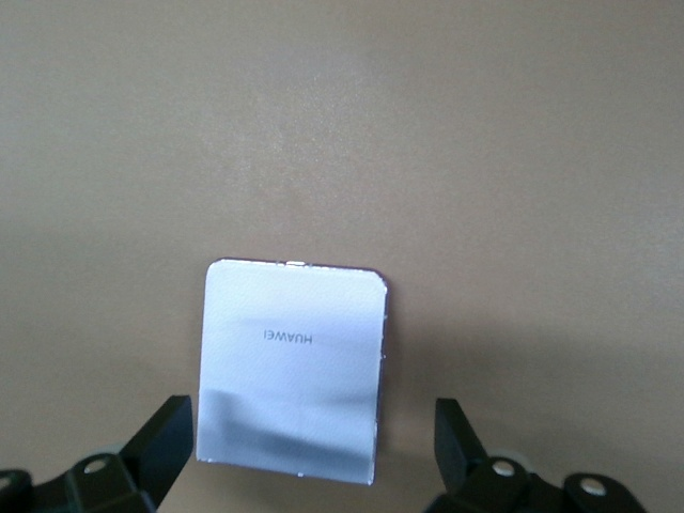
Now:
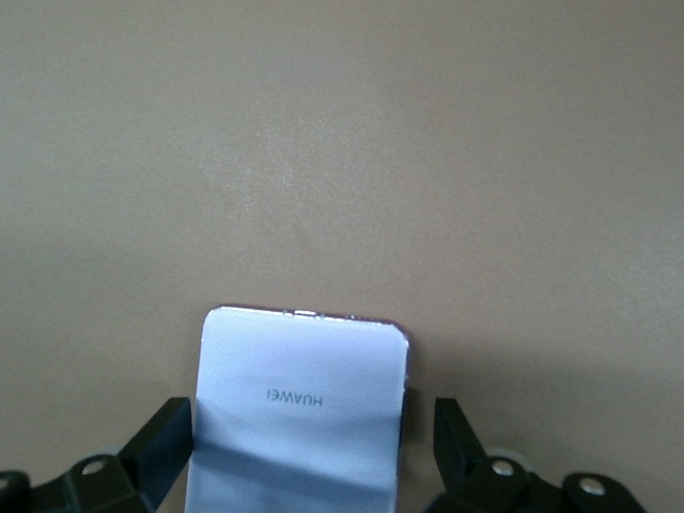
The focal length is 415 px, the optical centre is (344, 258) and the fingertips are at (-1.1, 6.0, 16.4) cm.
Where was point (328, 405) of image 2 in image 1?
[317, 342]
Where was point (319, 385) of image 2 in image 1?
[308, 325]
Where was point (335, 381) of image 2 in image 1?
[322, 321]
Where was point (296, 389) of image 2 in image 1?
[289, 329]
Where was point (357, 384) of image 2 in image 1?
[342, 323]
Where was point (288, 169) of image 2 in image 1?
[278, 135]
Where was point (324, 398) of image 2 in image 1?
[313, 337]
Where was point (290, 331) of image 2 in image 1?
[282, 279]
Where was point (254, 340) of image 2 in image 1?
[251, 287]
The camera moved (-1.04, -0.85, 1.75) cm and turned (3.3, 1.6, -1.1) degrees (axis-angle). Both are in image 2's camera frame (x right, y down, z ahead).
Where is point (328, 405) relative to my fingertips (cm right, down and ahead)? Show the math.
Match in image 1: (317, 342)
Lens distortion: small
Corrected for the turn = (317, 342) rotated by (-3.3, -1.6, 1.1) degrees = (303, 367)
Disparity in y = 367 - 405 = -38 px
Pixels from centre = 367 - 258 = 109 px
Depth = (focal length * move down - pixels from centre * move ahead) / disparity = (415 * (-0.85) - 109 * 1.75) / (-38) = (-352.75 - 190.75) / (-38) = -543.5 / (-38) = 14.3 cm
Right of the camera = (x - centre x) * depth / focal length = (328 - 344) * 14.3 / 415 = -0.6 cm
Down from the camera = (y - centre y) * depth / focal length = (405 - 258) * 14.3 / 415 = 5.1 cm
From the fingertips = (right, down, depth) - fingertips = (-0.6, 5.1, 14.3) - (-1.1, 6.0, 16.4) = (0.5, -0.9, -2.1) cm
Would the fingertips close on that exact spot? maybe
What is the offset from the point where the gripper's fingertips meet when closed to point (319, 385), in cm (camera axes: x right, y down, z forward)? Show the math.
Match in image 1: (308, 325)
Lens distortion: small
Corrected for the turn = (308, 325) rotated by (-3.3, -1.6, 1.1) degrees = (294, 349)
Disparity in y = 349 - 385 = -36 px
Pixels from centre = 349 - 258 = 91 px
Depth = (focal length * move down - pixels from centre * move ahead) / disparity = (415 * (-0.85) - 91 * 1.75) / (-36) = (-352.75 - 159.25) / (-36) = -512 / (-36) = 14.2 cm
Right of the camera = (x - centre x) * depth / focal length = (319 - 344) * 14.2 / 415 = -0.9 cm
Down from the camera = (y - centre y) * depth / focal length = (385 - 258) * 14.2 / 415 = 4.3 cm
From the fingertips = (right, down, depth) - fingertips = (-0.9, 4.3, 14.2) - (-1.1, 6.0, 16.4) = (0.2, -1.7, -2.2) cm
Would the fingertips close on that exact spot? no
